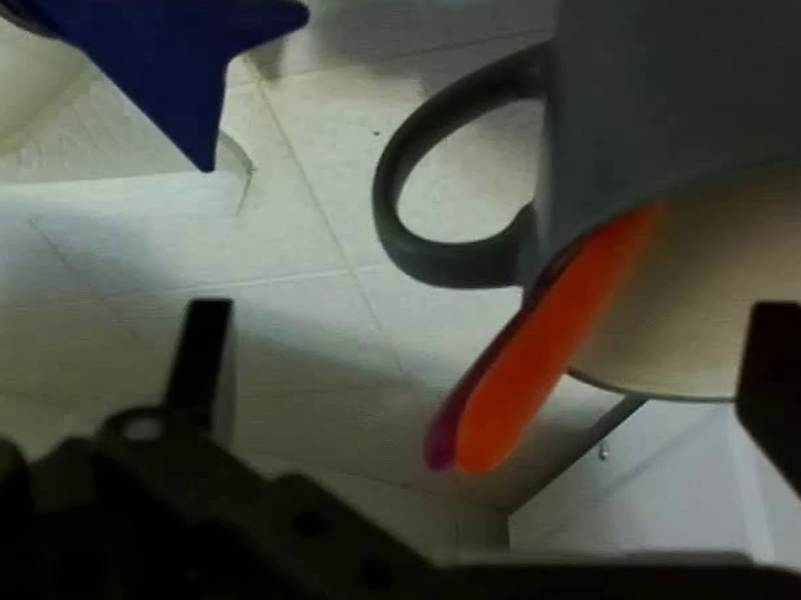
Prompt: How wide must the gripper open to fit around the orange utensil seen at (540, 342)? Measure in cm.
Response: 1.2 centimeters.

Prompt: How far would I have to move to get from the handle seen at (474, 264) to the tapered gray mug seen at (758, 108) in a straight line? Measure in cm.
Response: 6.8 centimeters.

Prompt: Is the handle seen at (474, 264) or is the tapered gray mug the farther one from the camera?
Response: The handle.

